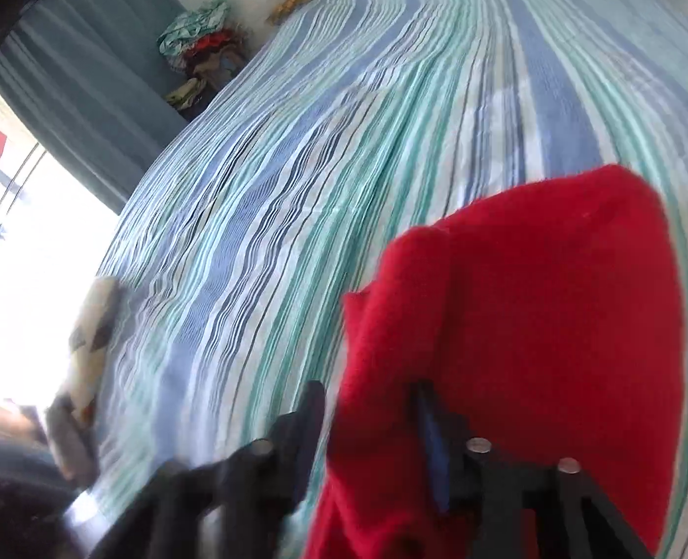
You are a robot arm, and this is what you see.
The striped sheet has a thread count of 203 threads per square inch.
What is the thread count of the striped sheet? The striped sheet has a thread count of 203 threads per square inch.
Guess how far the point at x=493, y=382 is from the lens. Give it in millimeters. 108mm.
Compared with the point at x=283, y=236, is the point at x=371, y=330 farther from the camera? No.
Range to the garment at x=534, y=317 (millimeters)? 115mm.
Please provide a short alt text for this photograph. A dark gripper reaches toward a folded red cloth lying on a striped bedsheet.
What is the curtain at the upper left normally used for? It is normally used to cover a window, blocking light and providing privacy.
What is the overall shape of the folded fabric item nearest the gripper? Roughly rectangular with rounded corners
